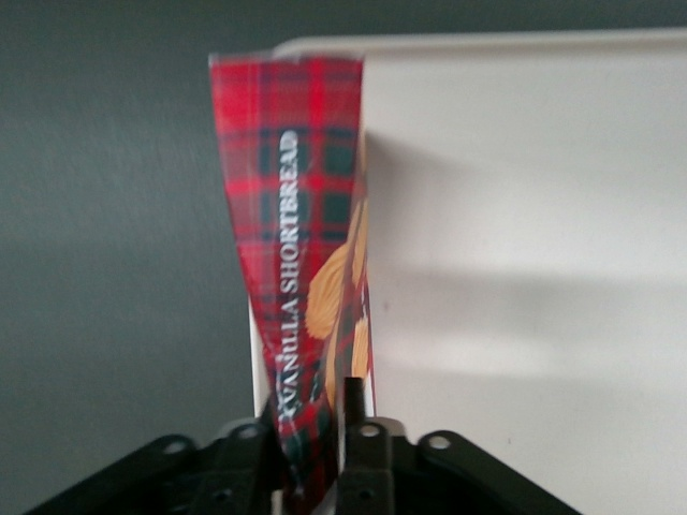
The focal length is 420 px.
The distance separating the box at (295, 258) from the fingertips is 8.2 centimeters.
